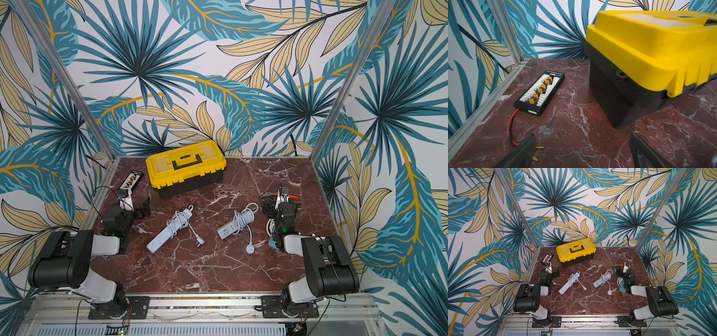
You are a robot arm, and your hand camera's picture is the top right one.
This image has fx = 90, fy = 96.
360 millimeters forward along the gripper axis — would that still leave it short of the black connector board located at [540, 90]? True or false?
false
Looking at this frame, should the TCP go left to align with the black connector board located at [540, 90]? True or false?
true
